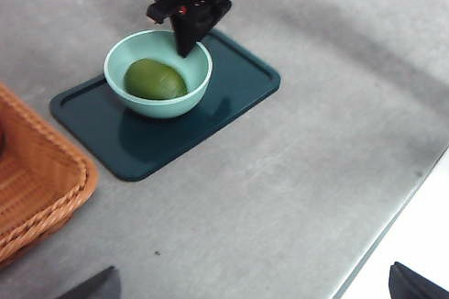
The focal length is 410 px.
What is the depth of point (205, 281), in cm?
39.8
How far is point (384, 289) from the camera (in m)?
0.415
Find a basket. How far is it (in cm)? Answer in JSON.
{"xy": [11, 185], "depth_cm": 42.5}
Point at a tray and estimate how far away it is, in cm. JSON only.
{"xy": [223, 93], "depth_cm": 55.1}
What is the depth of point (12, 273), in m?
0.380
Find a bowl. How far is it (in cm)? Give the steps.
Location: (158, 75)
Edge pixels: (108, 53), (204, 92)
Span in pixels = √((204 - 108)² + (92 - 53)²) = 104 px
Actual span ≈ 12.2 cm
Depth = focal length × actual span / span in pixels = 410 × 12.2 / 104 = 48.1 cm
